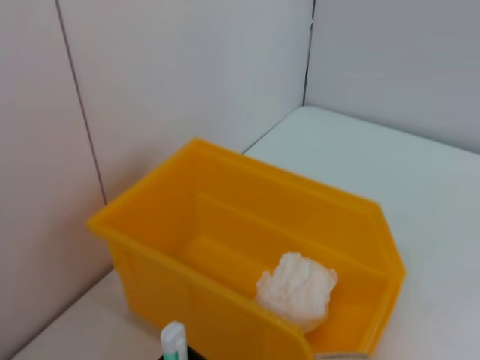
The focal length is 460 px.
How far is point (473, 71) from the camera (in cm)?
56.1
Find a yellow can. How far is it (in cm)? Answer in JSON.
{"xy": [225, 224], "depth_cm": 45.5}
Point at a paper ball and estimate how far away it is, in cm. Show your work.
Location: (297, 290)
Opposite edges: (271, 271), (328, 306)
Apparent span = sqrt((328 - 271)**2 + (306 - 271)**2) = 67 px
Actual span ~ 5.4 cm
Distance = focal length * actual span / apparent span = 460 * 5.4 / 67 = 37.1 cm
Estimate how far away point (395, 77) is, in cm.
61.5
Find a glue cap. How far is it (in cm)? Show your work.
Location: (173, 338)
Opposite edges: (160, 341), (185, 340)
Apparent span = sqrt((185 - 160)**2 + (341 - 340)**2) = 25 px
Actual span ~ 1.4 cm
Distance = focal length * actual span / apparent span = 460 * 1.4 / 25 = 25.8 cm
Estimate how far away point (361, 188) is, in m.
0.550
